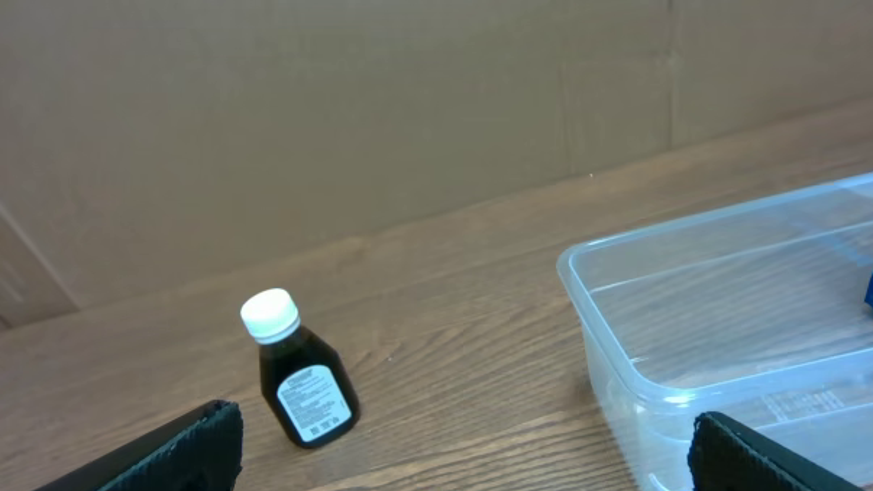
**How far across, left or right, is the container @ (731,326) from the jaws? In centimetres, please.**
19 centimeters to the right.

**does the tool need to go right to center on the white cap @ (268,310)
Yes or no?**
No.

**Measured only along the gripper's pointing direction, how far away from the fingertips is the white cap @ (268,310)? In centimetres, please.**
Approximately 16 centimeters.

